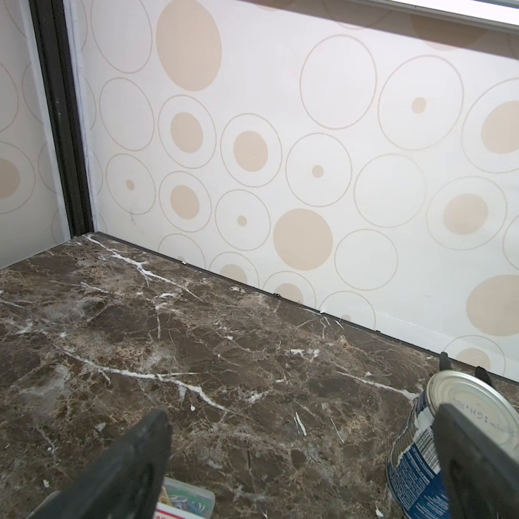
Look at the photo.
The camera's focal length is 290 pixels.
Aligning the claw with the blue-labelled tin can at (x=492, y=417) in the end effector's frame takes 0.164 meters to the right and 0.138 meters down.
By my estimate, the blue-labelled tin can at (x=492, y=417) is 0.249 meters from the camera.
